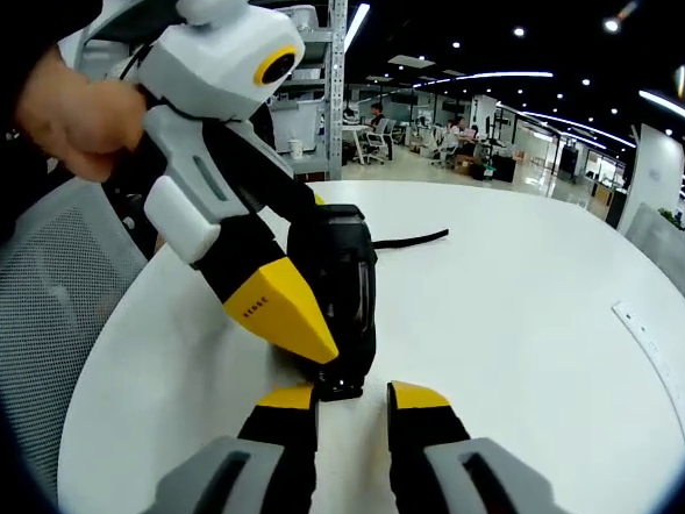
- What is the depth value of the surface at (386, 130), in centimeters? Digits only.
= 394.9
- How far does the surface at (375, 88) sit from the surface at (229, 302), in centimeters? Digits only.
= 655.5
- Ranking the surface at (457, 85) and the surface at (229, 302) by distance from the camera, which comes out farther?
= surface at (457, 85)
